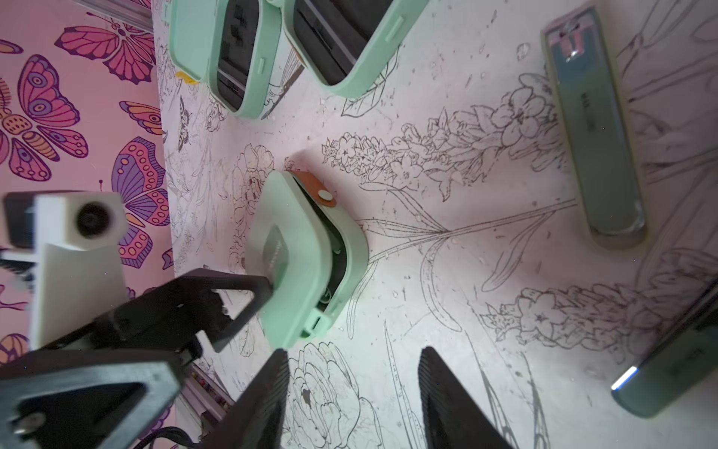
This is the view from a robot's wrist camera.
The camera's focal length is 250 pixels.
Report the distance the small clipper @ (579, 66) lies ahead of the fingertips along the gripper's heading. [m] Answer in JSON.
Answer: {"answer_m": 0.042}
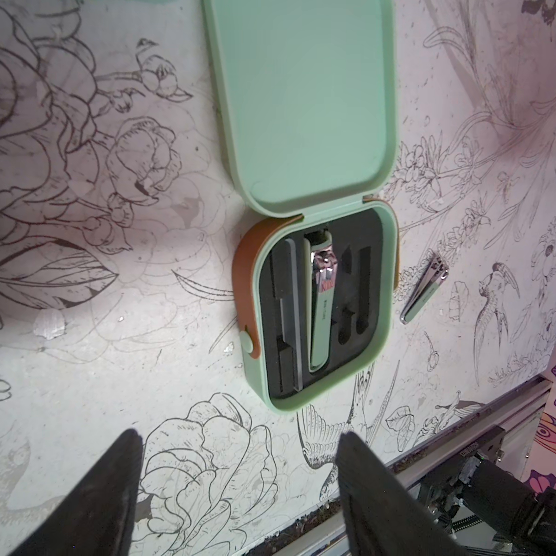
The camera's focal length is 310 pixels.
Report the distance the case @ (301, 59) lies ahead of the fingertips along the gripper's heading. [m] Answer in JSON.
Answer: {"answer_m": 0.114}
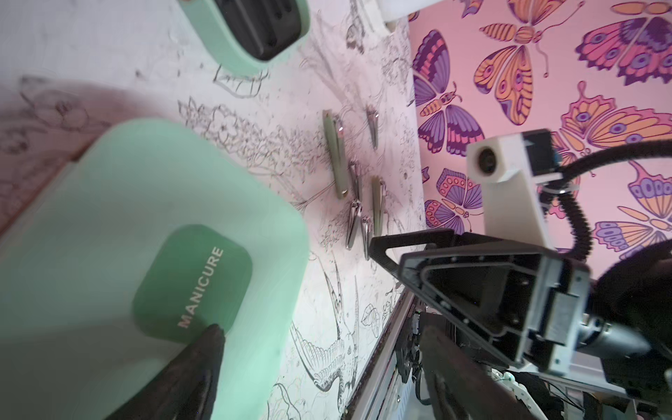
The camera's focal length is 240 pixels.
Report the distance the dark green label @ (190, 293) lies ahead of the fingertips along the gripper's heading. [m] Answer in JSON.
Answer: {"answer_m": 0.007}
